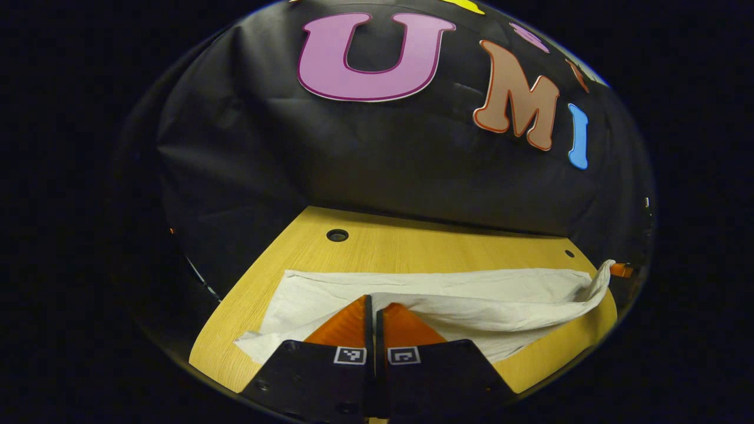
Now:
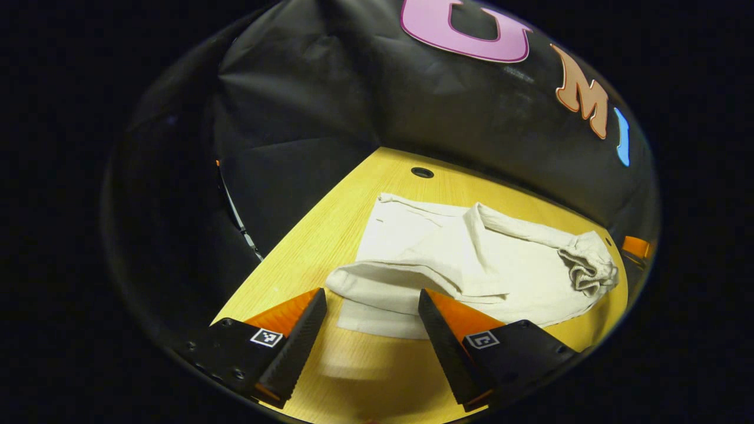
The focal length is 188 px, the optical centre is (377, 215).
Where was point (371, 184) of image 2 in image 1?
[285, 253]
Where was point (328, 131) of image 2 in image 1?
[255, 198]
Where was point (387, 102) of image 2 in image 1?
[297, 167]
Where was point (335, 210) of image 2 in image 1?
[252, 283]
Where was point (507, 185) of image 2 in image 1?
[434, 228]
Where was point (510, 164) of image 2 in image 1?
[430, 208]
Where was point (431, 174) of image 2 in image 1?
[346, 235]
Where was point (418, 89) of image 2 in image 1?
[320, 151]
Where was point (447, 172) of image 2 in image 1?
[364, 229]
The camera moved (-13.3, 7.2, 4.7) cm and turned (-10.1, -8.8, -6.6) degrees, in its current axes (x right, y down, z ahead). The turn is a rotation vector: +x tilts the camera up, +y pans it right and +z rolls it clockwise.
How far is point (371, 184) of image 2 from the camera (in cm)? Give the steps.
Same point in image 1: (285, 253)
Lens distortion: too large to triangulate
Depth: about 35.1 cm
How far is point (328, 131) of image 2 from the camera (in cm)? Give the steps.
Same point in image 1: (255, 198)
Lens distortion: too large to triangulate
Depth: about 41.7 cm
